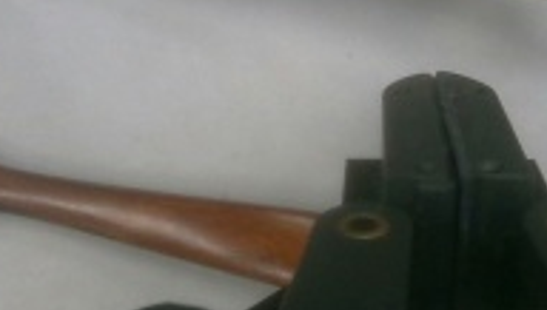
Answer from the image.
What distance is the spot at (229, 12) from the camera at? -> around 13.5 cm
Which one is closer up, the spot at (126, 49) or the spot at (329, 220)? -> the spot at (329, 220)
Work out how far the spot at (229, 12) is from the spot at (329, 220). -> around 7.5 cm
